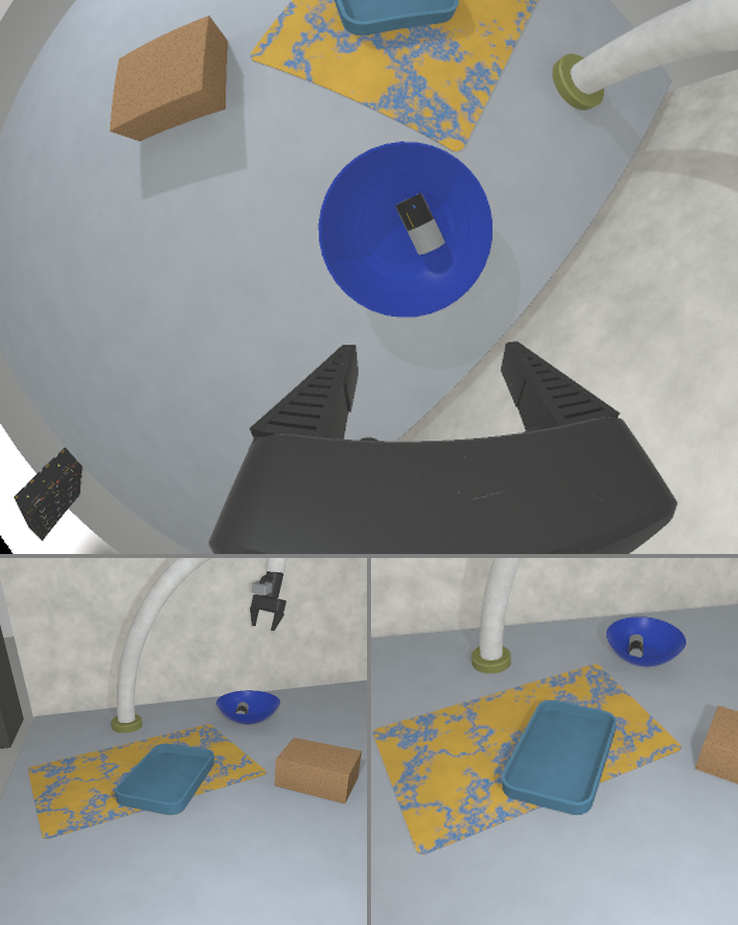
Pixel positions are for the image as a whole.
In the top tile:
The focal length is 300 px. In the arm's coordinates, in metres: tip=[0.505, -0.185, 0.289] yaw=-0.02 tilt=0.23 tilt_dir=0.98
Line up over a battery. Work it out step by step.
Battery: at (419, 223)
Spot straight below the gripper: (385, 265)
Gap right in the picture ≈ 0.034 m
Gap up in the picture ≈ 0.048 m
Picture right, in the arm's axes = (cos(yaw), sin(yaw)) = (cos(-0.02), sin(-0.02)) = (1.000, -0.020)
Picture up, in the arm's axes = (-sin(yaw), cos(yaw)) = (0.020, 1.000)
Move = gap right × picture right + gap up × picture up = 0.034 × (1.000, -0.020) + 0.048 × (0.020, 1.000) = (0.035, 0.047) m
Target = tip + move = (0.505, -0.185) + (0.035, 0.047) = (0.540, -0.138) m
Length of the move = √(0.035² + 0.047²) = 0.059 m
Already lined up (within 0.02 m)? 0.059 ≥ 0.02, so no
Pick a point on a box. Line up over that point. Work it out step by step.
Box: at (170, 81)
Spot straight below the gripper: (385, 265)
Gap right in the picture ≈ -0.256 m
Gap up in the picture ≈ 0.225 m
Picture right, in the arm's axes = (cos(yaw), sin(yaw)) = (cos(-0.02), sin(-0.02)) = (1.000, -0.020)
Picture up, in the arm's axes = (-sin(yaw), cos(yaw)) = (0.020, 1.000)
Move = gap right × picture right + gap up × picture up = -0.256 × (1.000, -0.020) + 0.225 × (0.020, 1.000) = (-0.252, 0.230) m
Target = tip + move = (0.505, -0.185) + (-0.252, 0.230) = (0.253, 0.045) m
Length of the move = √((-0.252)² + 0.230²) = 0.341 m
Already lined up (within 0.02 m)? 0.341 ≥ 0.02, so no
